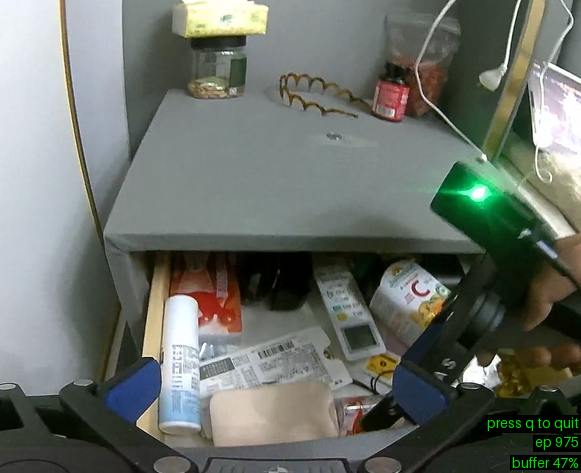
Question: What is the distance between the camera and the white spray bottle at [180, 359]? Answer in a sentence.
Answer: The depth at the white spray bottle at [180, 359] is 29.5 centimeters.

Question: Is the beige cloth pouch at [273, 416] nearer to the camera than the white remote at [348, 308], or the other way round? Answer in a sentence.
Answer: Checking the white remote at [348, 308] against the beige cloth pouch at [273, 416], the one with less depth is the beige cloth pouch.

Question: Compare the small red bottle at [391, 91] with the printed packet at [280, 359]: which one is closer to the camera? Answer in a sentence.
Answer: The nearer to the camera, of the small red bottle at [391, 91] and the printed packet at [280, 359], is the printed packet.

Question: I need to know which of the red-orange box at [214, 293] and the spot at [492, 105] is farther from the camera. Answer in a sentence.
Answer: Between the red-orange box at [214, 293] and the spot at [492, 105], the one lying at greater depth is the spot at [492, 105].

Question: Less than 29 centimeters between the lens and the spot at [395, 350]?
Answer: No.

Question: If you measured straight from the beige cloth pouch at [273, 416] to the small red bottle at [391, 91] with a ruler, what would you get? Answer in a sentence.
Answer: The Euclidean distance from the beige cloth pouch at [273, 416] to the small red bottle at [391, 91] measures 55.2 centimeters.

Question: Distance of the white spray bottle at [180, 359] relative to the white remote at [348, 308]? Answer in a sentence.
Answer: The distance separating the white remote at [348, 308] and the white spray bottle at [180, 359] is roughly 19.4 centimeters.

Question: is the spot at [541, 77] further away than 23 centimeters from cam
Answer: Yes.

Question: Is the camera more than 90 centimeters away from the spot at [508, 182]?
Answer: No.

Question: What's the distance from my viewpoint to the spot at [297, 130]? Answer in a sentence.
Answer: Along the camera's viewing axis, the spot at [297, 130] is 50.6 centimeters out.

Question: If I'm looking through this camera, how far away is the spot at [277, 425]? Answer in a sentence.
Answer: From the lens, the spot at [277, 425] is about 27.7 centimeters away.

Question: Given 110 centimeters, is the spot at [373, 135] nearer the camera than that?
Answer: Yes.

